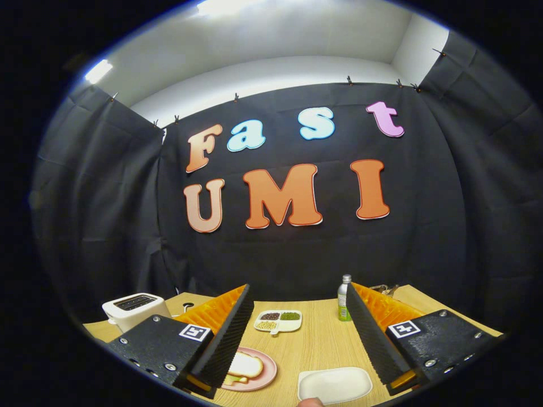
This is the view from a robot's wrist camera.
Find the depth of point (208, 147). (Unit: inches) 41.9 in
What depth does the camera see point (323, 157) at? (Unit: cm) 81.0 cm
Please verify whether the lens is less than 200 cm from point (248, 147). yes
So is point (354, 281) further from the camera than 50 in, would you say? no
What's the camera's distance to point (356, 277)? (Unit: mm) 702 mm
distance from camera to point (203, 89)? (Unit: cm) 120.6 cm
